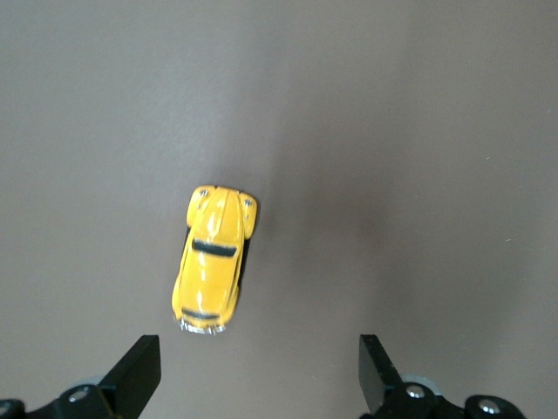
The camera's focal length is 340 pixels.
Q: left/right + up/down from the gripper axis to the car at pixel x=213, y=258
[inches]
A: 1.4 inches left, then 1.0 inches up
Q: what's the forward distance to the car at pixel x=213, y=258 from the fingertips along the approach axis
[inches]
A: approx. 2.8 inches
